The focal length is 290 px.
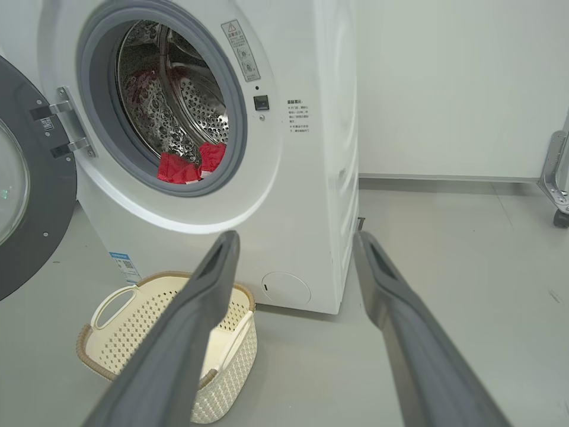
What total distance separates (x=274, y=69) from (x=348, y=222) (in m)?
0.41

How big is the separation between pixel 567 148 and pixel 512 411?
77.1 cm

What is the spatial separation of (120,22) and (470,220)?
0.96m

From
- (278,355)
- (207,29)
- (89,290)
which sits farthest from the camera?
(89,290)

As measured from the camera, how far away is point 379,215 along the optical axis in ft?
3.18

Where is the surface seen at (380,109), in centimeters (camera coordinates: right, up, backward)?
(30.3, 33.0, -94.3)

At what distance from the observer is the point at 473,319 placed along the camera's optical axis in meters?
0.57

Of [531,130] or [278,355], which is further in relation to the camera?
[531,130]

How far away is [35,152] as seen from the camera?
49.7 cm

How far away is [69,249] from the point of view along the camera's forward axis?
41.33 inches

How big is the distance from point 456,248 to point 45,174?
37.04 inches

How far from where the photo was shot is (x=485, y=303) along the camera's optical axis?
1.946 feet

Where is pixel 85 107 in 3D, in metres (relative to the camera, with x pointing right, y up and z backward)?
(-0.373, 0.199, -0.547)

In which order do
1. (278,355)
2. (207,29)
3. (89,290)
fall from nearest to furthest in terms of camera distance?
(207,29)
(278,355)
(89,290)

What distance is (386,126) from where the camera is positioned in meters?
0.96

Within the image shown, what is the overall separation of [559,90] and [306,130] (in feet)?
2.63

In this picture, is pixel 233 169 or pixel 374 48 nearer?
pixel 233 169

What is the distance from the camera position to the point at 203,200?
57.0 centimetres

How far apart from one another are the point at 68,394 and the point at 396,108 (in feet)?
3.63

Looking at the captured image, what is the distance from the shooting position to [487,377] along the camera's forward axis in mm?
458

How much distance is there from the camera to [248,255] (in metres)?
0.58

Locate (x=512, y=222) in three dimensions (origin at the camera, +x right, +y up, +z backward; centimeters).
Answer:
(66.9, -2.6, -83.5)

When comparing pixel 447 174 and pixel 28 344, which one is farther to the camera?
pixel 447 174
